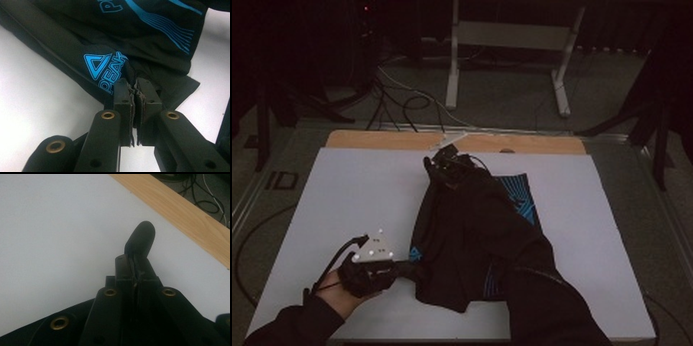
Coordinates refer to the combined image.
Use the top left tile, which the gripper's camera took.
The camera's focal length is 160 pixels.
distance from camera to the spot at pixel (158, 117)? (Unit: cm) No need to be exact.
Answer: 7
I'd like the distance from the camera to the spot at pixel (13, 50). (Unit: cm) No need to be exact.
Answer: 23
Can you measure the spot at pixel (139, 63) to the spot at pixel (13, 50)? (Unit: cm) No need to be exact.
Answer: 19
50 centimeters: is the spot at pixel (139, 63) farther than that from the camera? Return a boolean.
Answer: False
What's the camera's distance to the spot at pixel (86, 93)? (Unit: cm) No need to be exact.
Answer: 21
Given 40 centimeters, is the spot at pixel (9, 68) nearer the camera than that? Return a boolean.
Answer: True
